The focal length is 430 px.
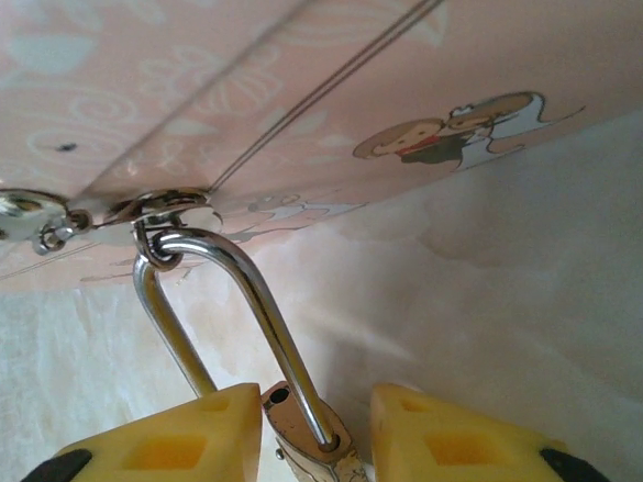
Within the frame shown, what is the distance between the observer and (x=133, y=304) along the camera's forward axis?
19.5 cm

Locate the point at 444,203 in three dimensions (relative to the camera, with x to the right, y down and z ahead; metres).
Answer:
(0.027, -0.008, 0.097)

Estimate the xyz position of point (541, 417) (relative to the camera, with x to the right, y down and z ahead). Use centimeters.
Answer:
(4.3, 3.4, 8.4)

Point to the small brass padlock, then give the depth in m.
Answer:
(311, 461), 0.095 m

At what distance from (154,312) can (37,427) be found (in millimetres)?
283

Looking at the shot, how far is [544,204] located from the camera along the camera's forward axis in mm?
84

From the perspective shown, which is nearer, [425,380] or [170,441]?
[170,441]

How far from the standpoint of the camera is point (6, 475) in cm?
34.0

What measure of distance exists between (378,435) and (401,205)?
0.168 ft

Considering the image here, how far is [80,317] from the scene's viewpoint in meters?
0.235

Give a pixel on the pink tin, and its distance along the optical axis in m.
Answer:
(292,73), 0.045 m

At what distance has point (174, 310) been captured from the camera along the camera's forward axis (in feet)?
0.564

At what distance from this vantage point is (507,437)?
6.8cm

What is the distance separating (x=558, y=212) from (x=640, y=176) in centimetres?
1.4

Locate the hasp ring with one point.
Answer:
(161, 209)

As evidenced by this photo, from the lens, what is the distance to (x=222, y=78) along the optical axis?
0.044 meters

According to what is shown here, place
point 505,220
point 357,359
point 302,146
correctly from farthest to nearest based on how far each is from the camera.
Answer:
point 357,359 > point 505,220 > point 302,146

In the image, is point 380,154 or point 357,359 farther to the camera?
point 357,359

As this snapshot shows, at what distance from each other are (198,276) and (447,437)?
113 mm

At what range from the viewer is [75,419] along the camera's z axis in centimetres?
24.2
